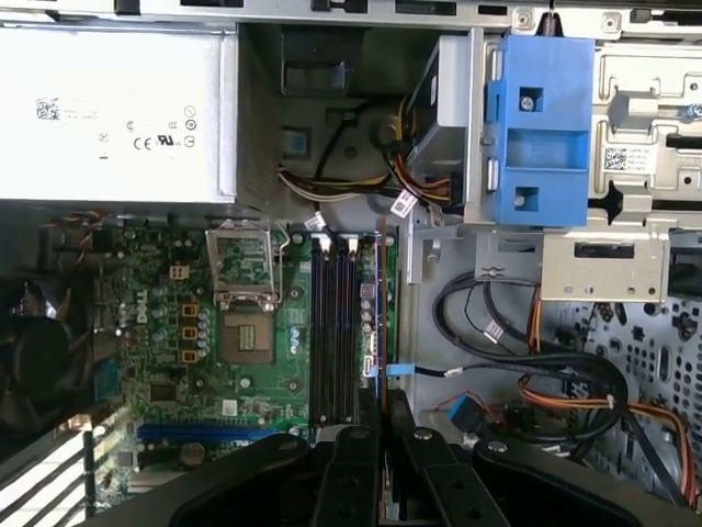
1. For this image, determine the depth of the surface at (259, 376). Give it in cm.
Approx. 35.1 cm
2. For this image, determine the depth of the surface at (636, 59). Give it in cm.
Approx. 19.8 cm
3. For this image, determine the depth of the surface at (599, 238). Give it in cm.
Approx. 20.3 cm
